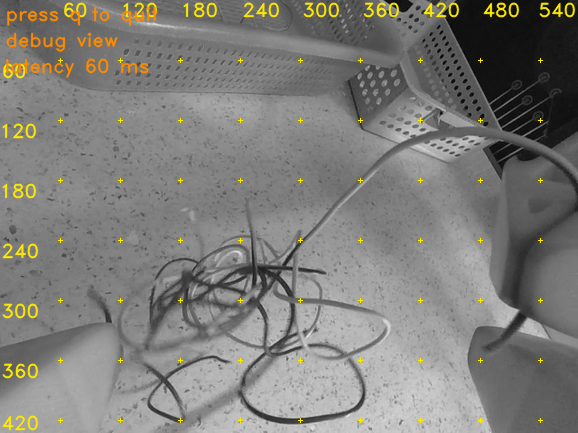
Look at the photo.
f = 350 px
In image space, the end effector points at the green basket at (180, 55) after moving up.
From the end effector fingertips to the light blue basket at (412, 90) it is 0.368 m.
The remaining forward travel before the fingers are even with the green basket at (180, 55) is 0.198 m.
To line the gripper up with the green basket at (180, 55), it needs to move 0.080 m left.
